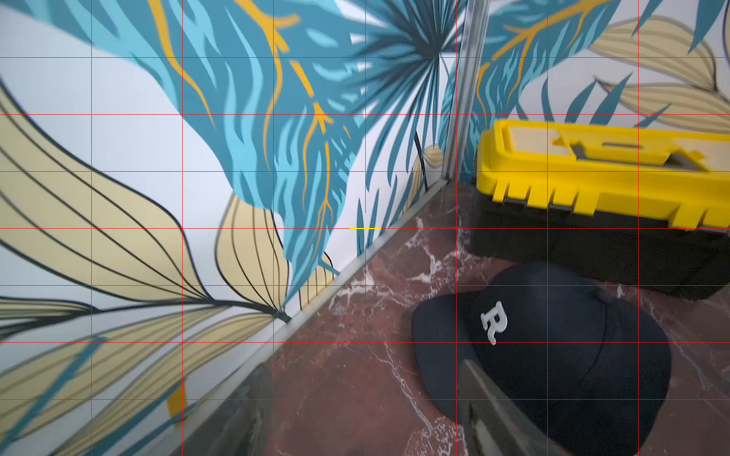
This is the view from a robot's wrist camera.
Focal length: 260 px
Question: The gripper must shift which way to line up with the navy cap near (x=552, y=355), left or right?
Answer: right

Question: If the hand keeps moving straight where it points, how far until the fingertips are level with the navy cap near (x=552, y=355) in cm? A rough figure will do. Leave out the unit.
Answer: 10

